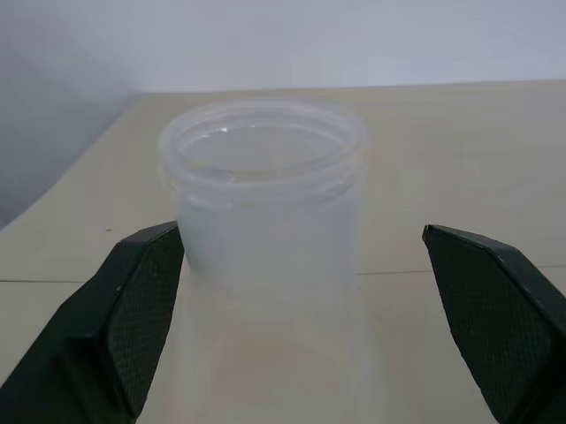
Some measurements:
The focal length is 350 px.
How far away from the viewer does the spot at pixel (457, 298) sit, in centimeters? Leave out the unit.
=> 8.2
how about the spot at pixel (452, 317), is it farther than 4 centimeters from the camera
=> Yes
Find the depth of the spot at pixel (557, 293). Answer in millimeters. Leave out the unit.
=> 62
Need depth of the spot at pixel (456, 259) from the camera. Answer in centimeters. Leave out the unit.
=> 8.4
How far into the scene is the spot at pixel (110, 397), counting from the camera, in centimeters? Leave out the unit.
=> 6.1
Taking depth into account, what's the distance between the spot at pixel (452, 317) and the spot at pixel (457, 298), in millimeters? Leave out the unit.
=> 6
